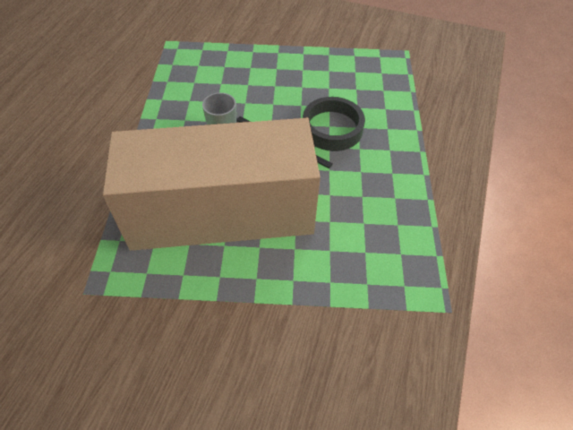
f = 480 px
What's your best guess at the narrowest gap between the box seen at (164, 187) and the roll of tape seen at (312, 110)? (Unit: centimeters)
about 6.2 cm
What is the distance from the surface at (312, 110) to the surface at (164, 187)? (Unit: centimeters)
about 30.7 cm
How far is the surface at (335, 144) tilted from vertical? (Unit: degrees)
about 1 deg
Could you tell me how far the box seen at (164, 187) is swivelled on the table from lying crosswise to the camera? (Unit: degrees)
about 7 deg
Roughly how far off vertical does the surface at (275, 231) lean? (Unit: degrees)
about 0 deg
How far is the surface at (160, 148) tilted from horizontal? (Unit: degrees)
about 0 deg
